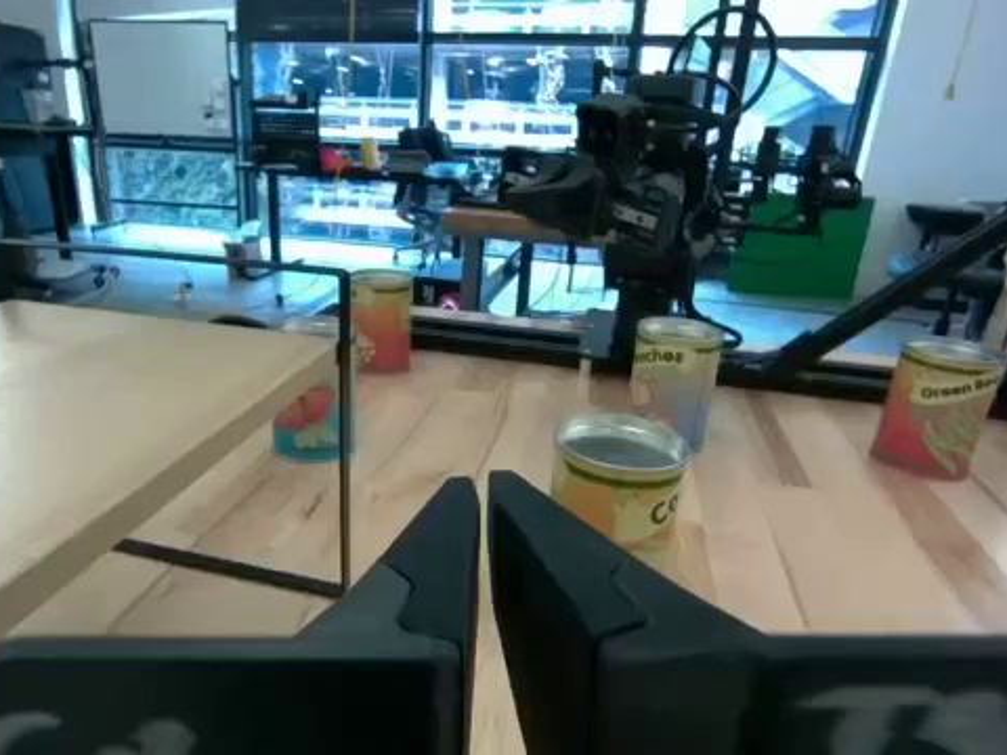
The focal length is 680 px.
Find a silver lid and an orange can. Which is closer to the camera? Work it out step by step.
Silver lid: pixel (626, 428), depth ≈ 36.2 cm
Orange can: pixel (382, 286), depth ≈ 68.7 cm
Compare the depths: 36.2 < 68.7
Answer: silver lid
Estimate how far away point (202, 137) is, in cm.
443.3
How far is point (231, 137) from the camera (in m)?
4.395
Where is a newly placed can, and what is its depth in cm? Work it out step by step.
Position in the image: (947, 376)
Edges: (915, 469), (959, 340)
Apparent span = √((959 − 915)² + (469 − 340)²) = 136 px
True span ≈ 10.5 cm
Depth = focal length × true span / apparent span = 680 × 10.5 / 136 = 52.5 cm
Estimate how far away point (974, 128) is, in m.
3.947
